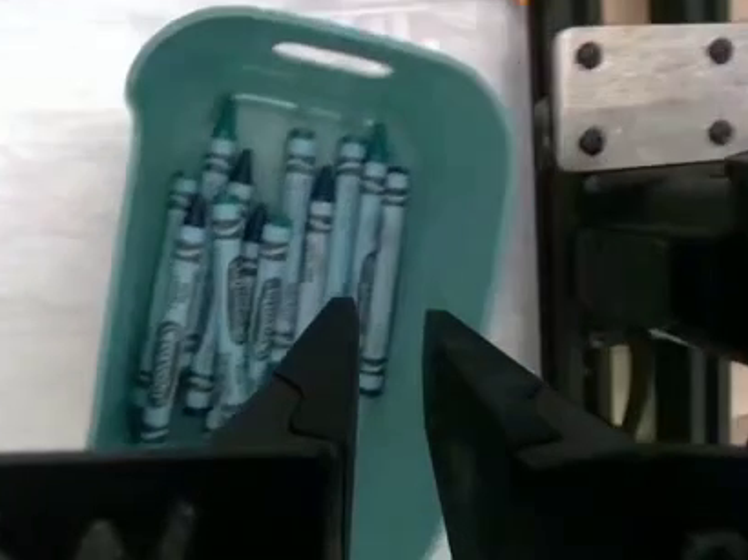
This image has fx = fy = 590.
from the fingertips, is the blue crayon seen at (x=166, y=342) under 60mm away
True or false?
Answer: false
Should the TCP slide left or right to align with the teal basket seen at (x=316, y=75)?
Answer: left
How far are the gripper fingertips from the teal crayon seen at (x=376, y=332) in millimetres? Digits only.
Answer: 98
Would the teal basket seen at (x=316, y=75) remain out ahead of the end effector after it moves 40mm forward? True or false?
Answer: true
